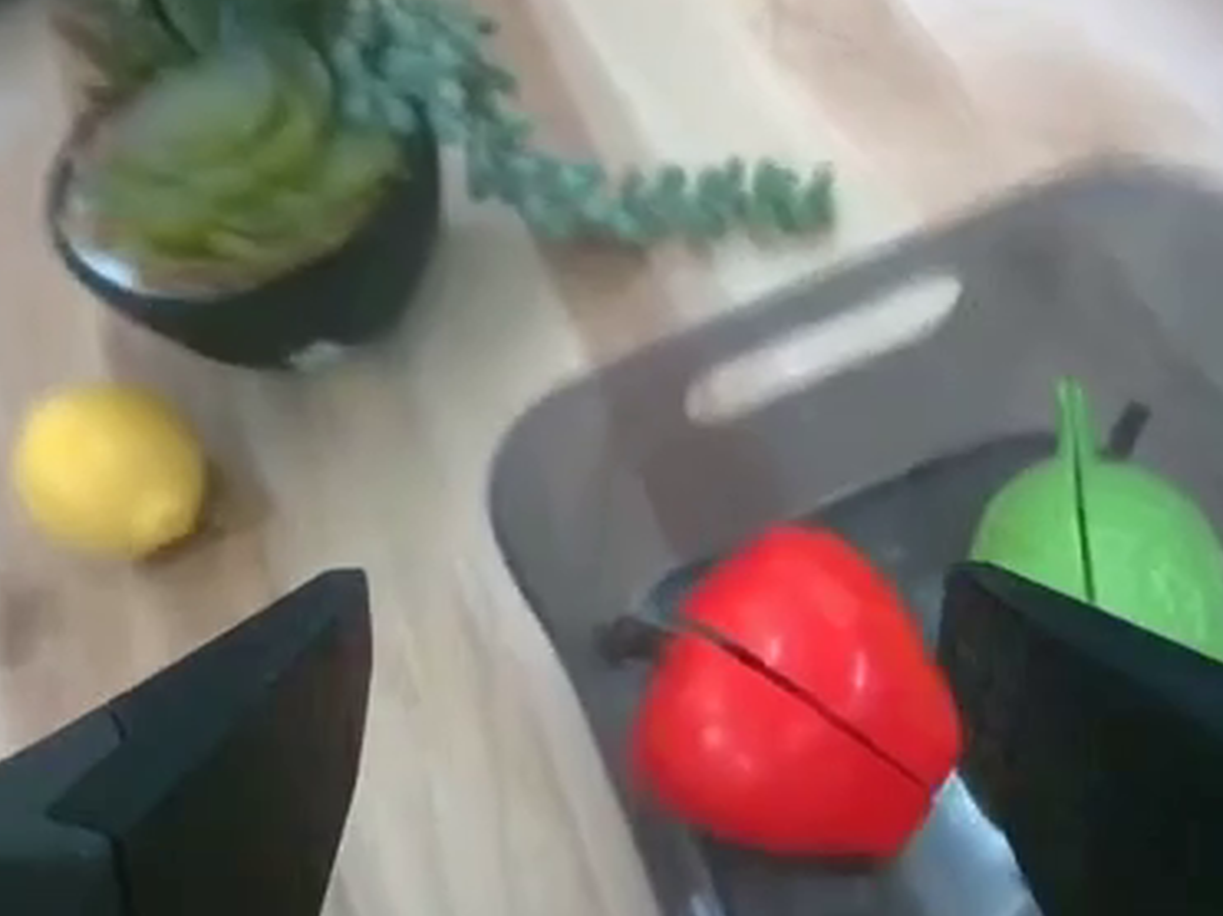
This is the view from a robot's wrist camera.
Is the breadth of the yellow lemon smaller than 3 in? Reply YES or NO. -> YES
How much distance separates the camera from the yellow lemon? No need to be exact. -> The camera is 10 in from the yellow lemon.
